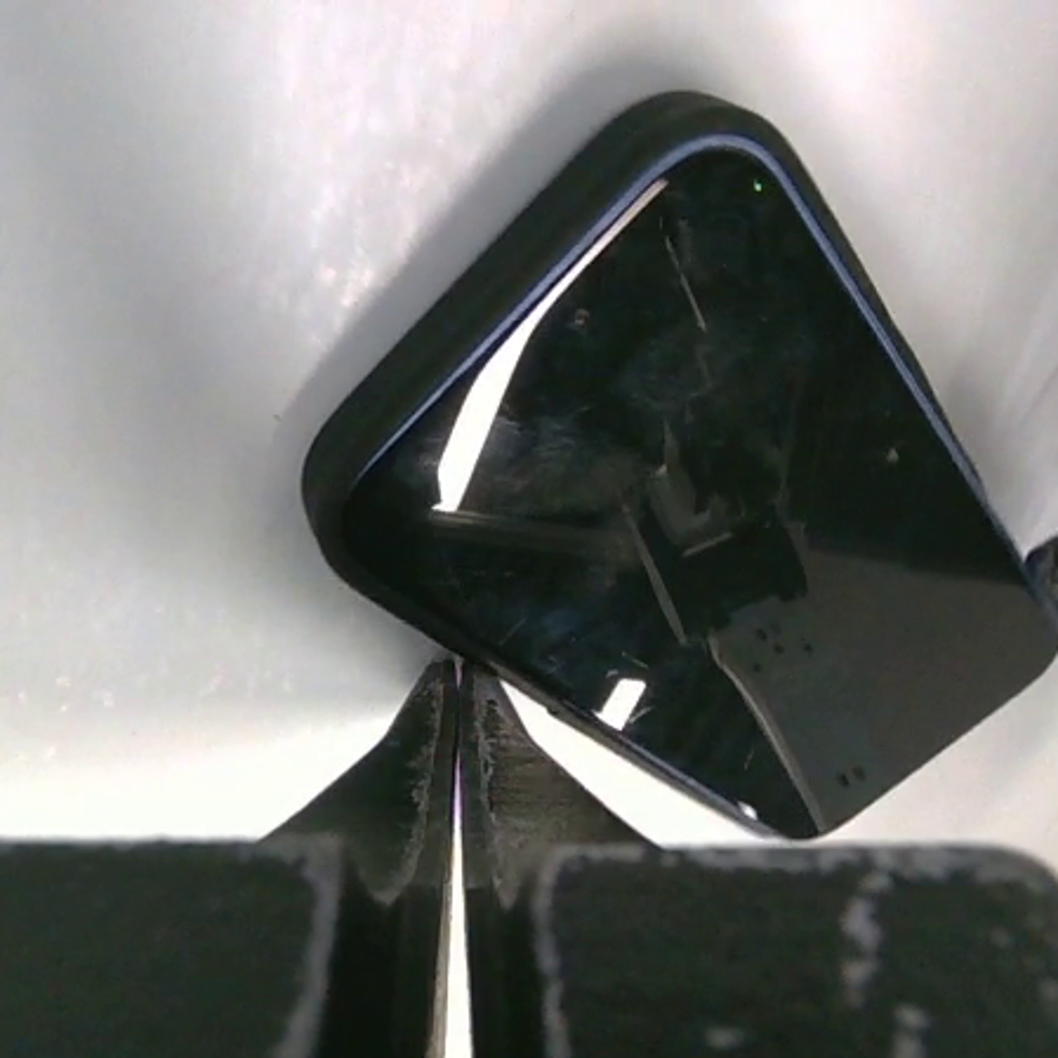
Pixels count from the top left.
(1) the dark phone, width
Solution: Approximately 74 mm
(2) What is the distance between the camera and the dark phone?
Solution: Approximately 126 mm
